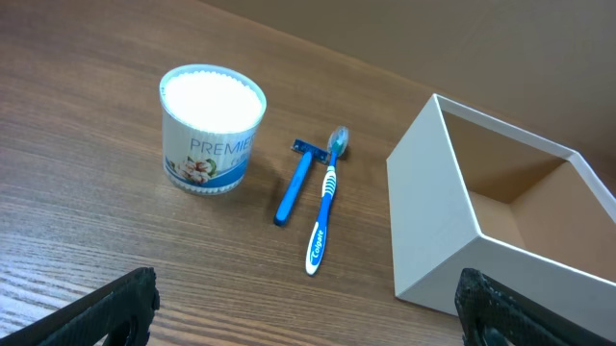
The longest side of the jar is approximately 11 cm.
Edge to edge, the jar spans 7 cm.
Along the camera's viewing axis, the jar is 22 cm out.
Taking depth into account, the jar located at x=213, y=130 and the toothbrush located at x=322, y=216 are 13 cm apart.
